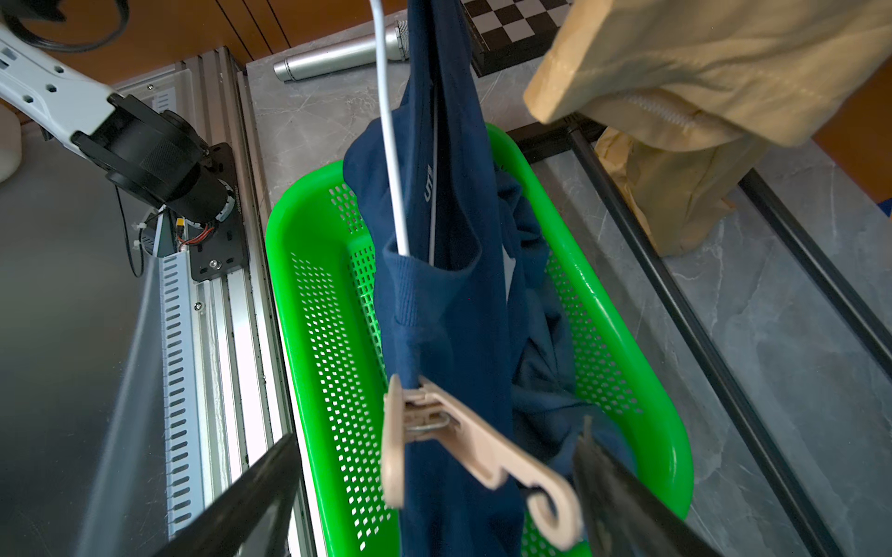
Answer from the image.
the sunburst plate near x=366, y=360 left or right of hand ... No sunburst plate in this image.
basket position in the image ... x=283, y=241
